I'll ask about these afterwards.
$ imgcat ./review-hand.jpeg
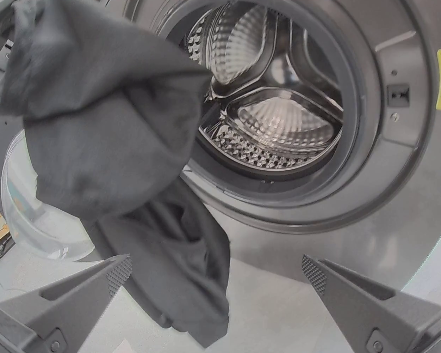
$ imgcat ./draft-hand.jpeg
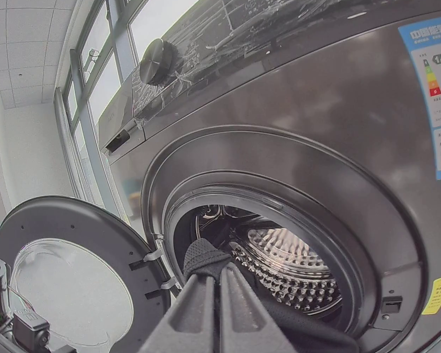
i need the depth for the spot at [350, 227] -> 0.142 metres
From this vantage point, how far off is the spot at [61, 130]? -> 2.755 metres
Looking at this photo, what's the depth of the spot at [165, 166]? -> 0.260 metres
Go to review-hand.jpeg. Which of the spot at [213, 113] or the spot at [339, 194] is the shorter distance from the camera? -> the spot at [339, 194]
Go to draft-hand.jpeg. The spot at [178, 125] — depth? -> 0.212 metres
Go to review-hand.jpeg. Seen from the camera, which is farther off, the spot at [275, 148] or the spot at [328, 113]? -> the spot at [275, 148]
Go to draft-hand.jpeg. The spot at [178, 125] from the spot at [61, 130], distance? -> 4.057 metres
